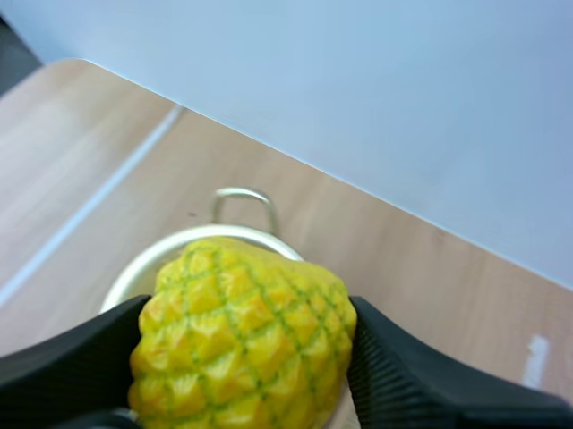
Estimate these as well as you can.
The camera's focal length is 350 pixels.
depth check: the pineapple at (243, 332) vs the point at (373, 129), which is farther
A. the point at (373, 129)
B. the pineapple at (243, 332)
A. the point at (373, 129)
If you stretched a string from the point at (373, 129) straight to the pineapple at (243, 332), how long would it be?
A. 237cm
B. 53cm
C. 25cm
D. 112cm
C. 25cm
Where along the depth axis is the point at (524, 306), counting from the camera?
A. 108cm
B. 31cm
C. 58cm
B. 31cm
Say the depth of the point at (209, 78).
A. 36cm
B. 24cm
A. 36cm
